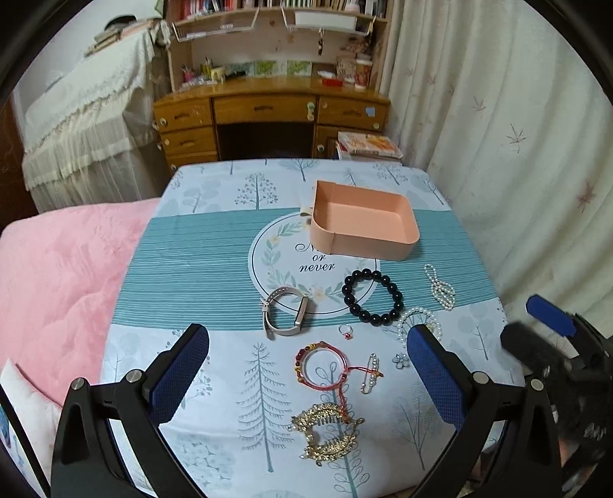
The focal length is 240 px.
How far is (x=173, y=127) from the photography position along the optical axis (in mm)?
941

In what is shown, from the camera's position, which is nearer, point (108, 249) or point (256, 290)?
point (256, 290)

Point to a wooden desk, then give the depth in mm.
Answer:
(268, 111), 945 mm

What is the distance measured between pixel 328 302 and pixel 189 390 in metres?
0.220

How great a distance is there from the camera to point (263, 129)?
1.292 metres

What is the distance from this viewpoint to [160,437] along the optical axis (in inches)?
1.65

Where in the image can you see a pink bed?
[58,276]

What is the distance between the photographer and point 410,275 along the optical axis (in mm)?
356

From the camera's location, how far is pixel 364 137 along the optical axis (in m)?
0.913

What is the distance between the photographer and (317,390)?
24.7cm

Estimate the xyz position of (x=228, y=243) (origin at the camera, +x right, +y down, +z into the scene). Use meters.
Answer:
(-0.127, -0.028, 0.376)

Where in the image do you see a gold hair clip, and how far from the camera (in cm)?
(326, 431), 21.6 cm

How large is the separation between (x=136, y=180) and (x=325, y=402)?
4.690 feet

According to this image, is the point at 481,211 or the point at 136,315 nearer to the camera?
the point at 136,315

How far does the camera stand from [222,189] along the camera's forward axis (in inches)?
18.27

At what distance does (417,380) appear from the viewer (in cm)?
25.3

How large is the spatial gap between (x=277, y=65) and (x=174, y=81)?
0.652 meters

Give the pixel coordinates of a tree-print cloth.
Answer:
(215, 261)

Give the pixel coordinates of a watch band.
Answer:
(286, 317)

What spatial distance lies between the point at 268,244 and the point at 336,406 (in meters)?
0.259

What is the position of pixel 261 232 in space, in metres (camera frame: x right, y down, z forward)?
(-0.074, -0.046, 0.394)

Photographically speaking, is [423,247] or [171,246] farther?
[423,247]

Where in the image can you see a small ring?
[346, 330]
